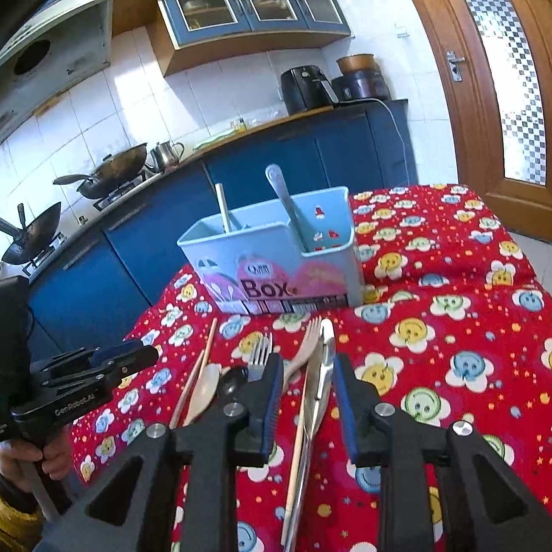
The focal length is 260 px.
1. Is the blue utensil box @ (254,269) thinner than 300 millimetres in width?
yes
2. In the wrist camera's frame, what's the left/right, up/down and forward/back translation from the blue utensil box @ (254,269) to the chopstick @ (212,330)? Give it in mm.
left by 63 millimetres, then down by 69 millimetres, then forward by 44 millimetres
